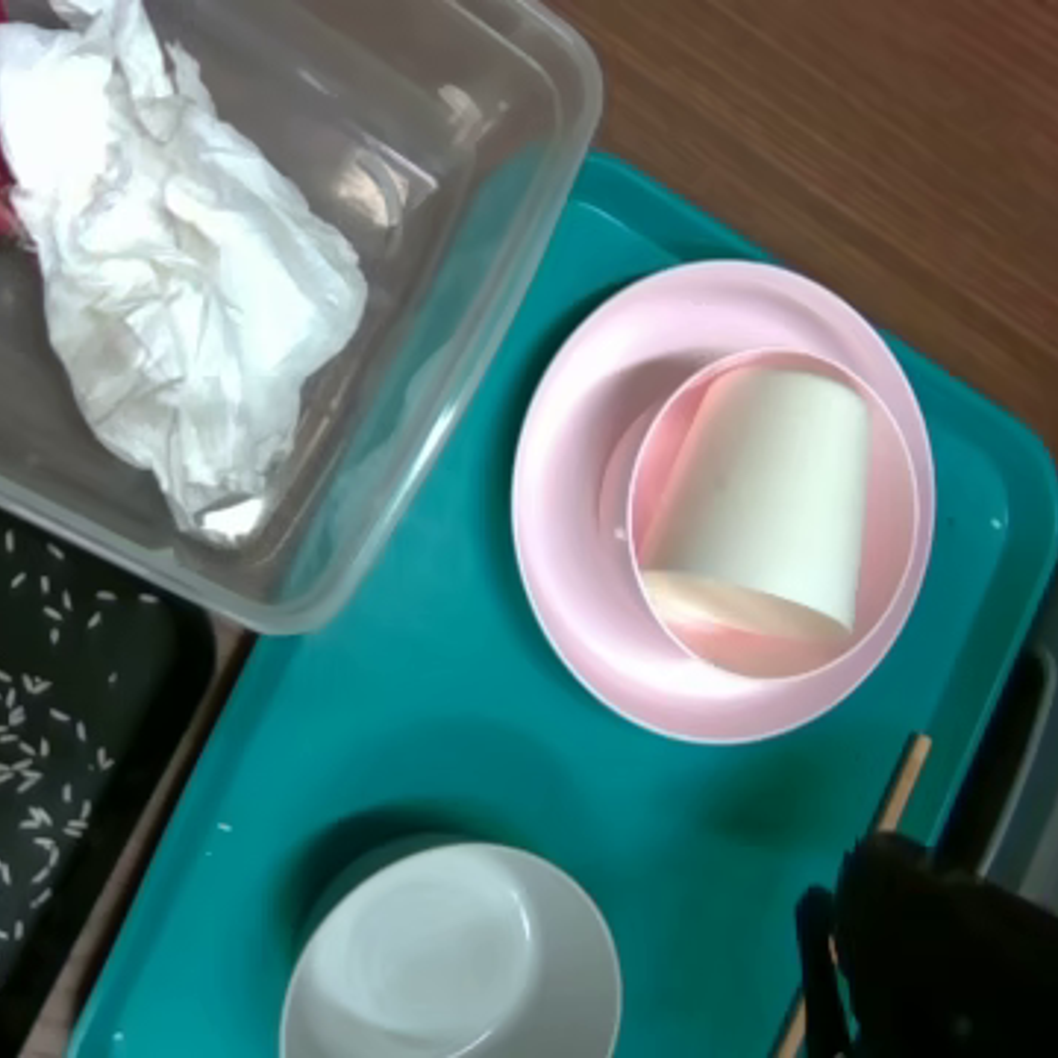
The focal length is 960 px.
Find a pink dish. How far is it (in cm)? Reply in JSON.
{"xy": [709, 310], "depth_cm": 37.7}
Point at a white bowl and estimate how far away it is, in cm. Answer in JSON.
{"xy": [459, 965], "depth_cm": 36.7}
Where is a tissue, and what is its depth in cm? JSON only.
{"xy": [204, 283], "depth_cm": 29.6}
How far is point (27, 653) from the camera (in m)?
0.323
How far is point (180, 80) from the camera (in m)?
0.291
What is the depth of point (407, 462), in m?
0.255
